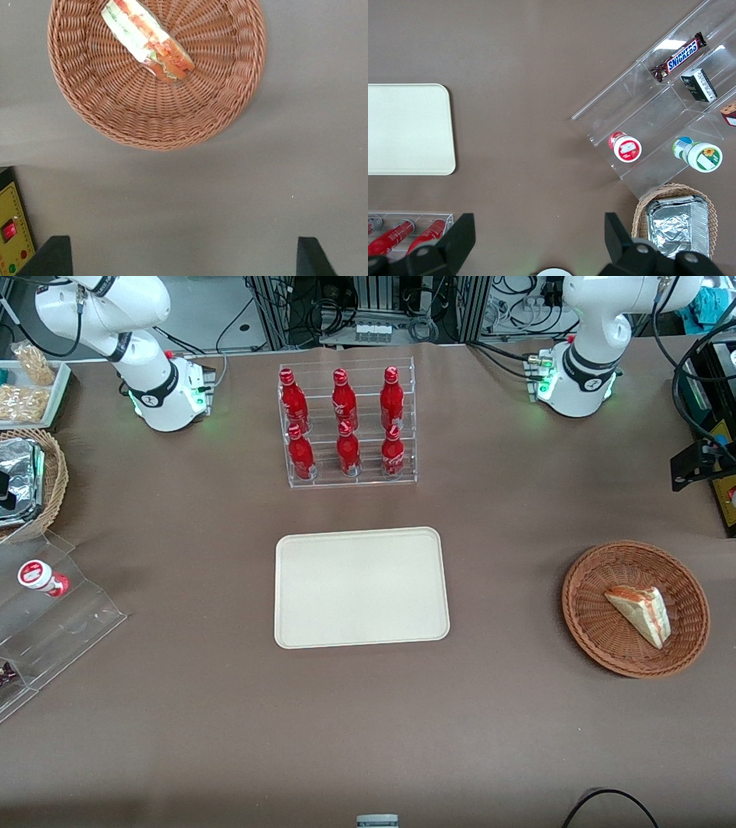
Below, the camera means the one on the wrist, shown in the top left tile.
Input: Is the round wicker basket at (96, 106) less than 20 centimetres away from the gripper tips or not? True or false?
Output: False.
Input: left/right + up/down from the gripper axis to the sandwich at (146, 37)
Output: Left: 7.7 centimetres; up: 10.4 centimetres.
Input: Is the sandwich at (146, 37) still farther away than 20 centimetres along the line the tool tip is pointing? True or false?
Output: True.
